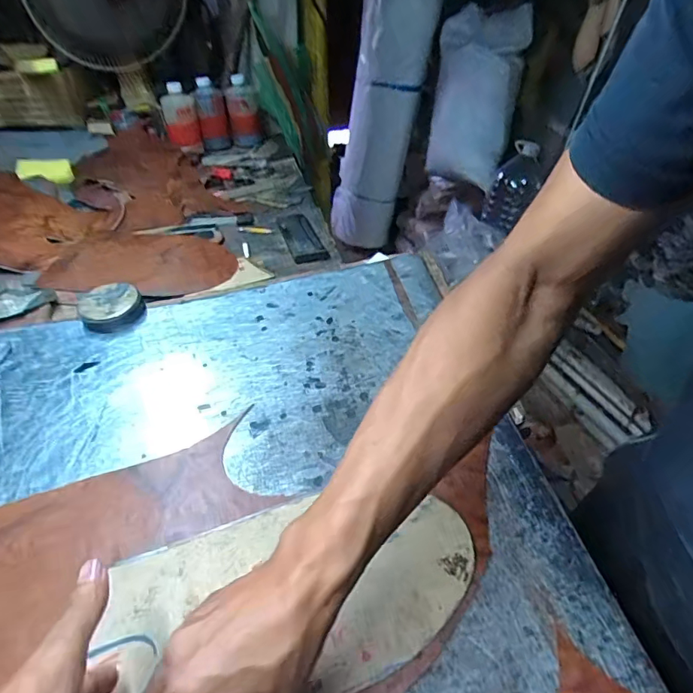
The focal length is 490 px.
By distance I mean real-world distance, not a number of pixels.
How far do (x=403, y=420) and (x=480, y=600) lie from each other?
0.559ft

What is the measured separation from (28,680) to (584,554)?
0.370 meters

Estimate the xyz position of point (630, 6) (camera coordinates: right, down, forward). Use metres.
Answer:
(0.756, -0.906, 1.302)

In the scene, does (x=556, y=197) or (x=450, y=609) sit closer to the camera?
(x=556, y=197)

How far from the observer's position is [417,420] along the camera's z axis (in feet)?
0.975

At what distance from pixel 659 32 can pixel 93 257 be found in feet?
2.582

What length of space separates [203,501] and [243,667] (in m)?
0.198

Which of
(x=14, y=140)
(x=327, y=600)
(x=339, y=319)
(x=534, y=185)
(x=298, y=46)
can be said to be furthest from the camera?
(x=534, y=185)

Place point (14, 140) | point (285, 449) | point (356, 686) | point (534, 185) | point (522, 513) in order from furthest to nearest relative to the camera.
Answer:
1. point (534, 185)
2. point (14, 140)
3. point (285, 449)
4. point (522, 513)
5. point (356, 686)

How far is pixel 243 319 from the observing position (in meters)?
0.625

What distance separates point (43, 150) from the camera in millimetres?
1073

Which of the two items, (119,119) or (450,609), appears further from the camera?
(119,119)

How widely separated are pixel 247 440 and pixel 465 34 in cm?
196.0

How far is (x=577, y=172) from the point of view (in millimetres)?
266

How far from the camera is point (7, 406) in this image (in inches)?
21.22

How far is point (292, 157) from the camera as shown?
3.663 ft

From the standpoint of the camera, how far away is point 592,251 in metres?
0.277

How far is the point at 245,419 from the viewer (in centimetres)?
50.7

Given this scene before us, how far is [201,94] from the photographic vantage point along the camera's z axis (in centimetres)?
109.7

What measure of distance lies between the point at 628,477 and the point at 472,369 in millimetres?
367

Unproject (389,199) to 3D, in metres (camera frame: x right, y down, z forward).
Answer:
(0.206, -0.701, 2.332)

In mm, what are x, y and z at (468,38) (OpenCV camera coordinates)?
(464, -1170, 1856)

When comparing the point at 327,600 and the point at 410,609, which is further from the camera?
the point at 410,609
